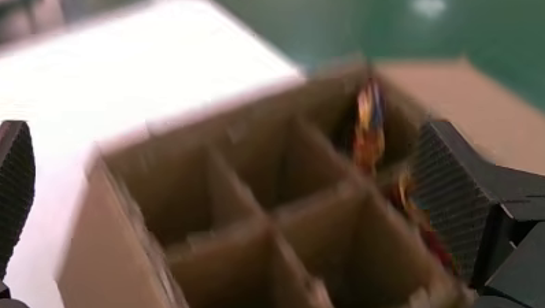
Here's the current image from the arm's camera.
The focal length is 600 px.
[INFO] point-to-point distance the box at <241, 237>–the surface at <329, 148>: 0.112 metres
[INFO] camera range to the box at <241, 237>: 0.403 metres
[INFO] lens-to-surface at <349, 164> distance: 0.463 metres
